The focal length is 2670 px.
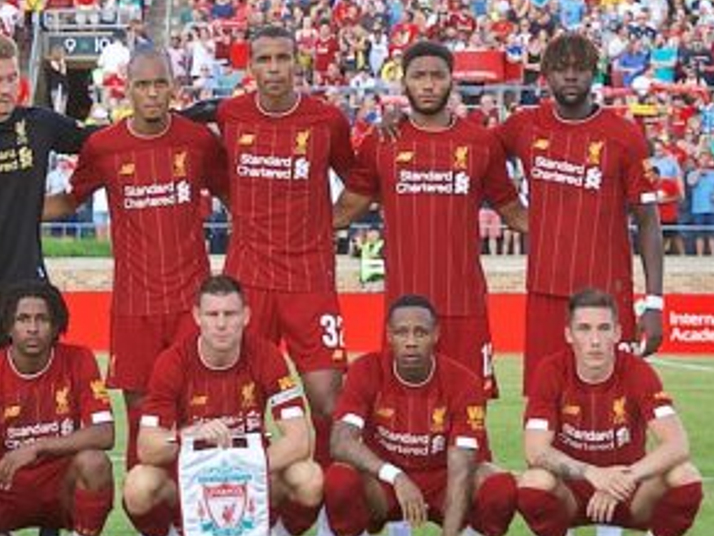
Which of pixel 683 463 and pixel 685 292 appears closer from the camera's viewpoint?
pixel 683 463

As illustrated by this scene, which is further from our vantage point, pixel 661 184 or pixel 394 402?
pixel 661 184

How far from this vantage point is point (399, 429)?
429 inches

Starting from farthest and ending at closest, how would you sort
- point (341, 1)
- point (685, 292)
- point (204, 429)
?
point (341, 1)
point (685, 292)
point (204, 429)

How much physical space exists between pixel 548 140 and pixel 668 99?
22.6 metres

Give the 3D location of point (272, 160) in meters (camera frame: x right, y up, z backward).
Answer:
(-0.36, 0.46, -11.49)

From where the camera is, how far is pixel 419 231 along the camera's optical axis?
1155 centimetres

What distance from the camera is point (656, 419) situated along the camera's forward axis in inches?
418

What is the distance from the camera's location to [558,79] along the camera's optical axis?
11.4 metres

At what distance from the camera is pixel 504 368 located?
86.9 ft

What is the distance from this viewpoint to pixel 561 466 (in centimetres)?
1062

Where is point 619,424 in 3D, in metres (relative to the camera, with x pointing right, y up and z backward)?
(1.05, -0.63, -10.79)

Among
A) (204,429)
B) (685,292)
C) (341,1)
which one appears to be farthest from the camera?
(341,1)

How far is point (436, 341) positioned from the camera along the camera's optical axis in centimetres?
1111

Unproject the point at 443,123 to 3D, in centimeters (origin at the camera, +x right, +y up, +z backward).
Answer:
(37, 62, -1154)

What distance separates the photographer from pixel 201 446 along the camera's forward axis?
1055cm

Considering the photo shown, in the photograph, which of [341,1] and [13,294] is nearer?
[13,294]

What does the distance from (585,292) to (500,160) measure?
3.93 ft

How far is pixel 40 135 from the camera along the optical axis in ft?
37.9

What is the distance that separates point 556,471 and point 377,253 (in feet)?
65.2

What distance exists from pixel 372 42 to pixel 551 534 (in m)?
25.1

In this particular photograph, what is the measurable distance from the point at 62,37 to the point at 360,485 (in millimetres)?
26363

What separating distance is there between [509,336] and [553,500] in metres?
18.8
